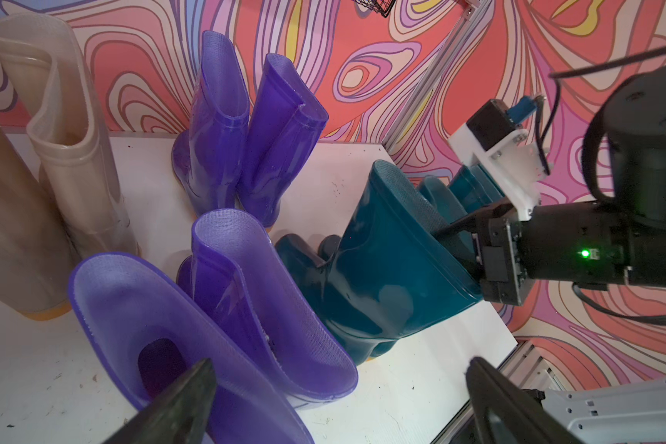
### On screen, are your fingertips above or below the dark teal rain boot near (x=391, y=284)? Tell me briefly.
In the shot, the fingertips are below the dark teal rain boot near (x=391, y=284).

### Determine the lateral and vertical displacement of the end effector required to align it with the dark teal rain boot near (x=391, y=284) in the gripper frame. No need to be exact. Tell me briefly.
Go 0.05 m to the right and 0.09 m down.

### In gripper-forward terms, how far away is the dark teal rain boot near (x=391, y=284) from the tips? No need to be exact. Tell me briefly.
0.16 m from the fingertips.

